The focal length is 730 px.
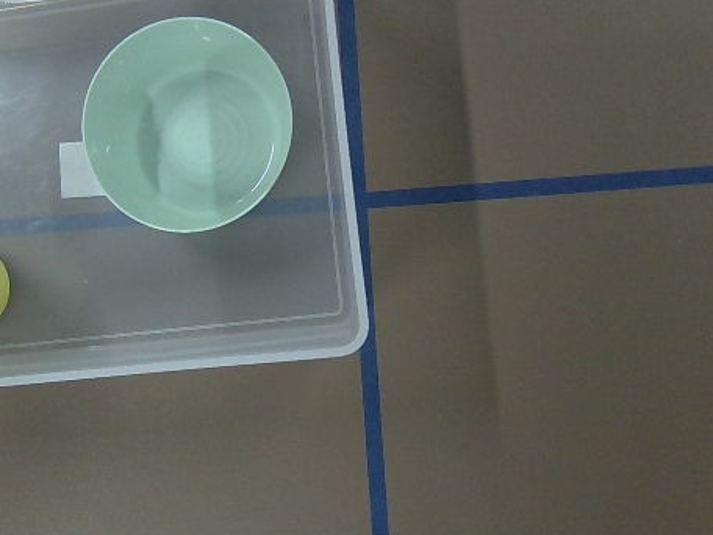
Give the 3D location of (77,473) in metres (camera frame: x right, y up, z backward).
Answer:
(-0.175, -0.129, -0.442)

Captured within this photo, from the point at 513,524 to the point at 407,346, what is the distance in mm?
122

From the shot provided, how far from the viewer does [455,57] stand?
0.447 meters

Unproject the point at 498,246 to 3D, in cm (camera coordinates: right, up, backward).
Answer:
(8.4, 1.3, -44.2)

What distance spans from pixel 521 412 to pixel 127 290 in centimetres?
25.1

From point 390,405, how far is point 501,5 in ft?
0.819

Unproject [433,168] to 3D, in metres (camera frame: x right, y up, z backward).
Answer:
(0.046, 0.060, -0.445)

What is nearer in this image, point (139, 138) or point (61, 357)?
point (61, 357)

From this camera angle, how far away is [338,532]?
438 millimetres

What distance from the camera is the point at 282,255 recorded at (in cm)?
44.5

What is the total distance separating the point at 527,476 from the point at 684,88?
246 millimetres

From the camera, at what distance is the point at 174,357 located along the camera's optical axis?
0.360 meters

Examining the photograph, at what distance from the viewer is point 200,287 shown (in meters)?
0.445

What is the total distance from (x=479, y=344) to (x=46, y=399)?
27.1 cm

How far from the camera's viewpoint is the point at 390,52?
448 mm

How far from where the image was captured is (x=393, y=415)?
0.440 m

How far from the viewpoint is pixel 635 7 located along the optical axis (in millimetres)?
445

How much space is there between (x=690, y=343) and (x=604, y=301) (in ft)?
0.178

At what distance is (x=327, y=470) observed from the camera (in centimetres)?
44.0
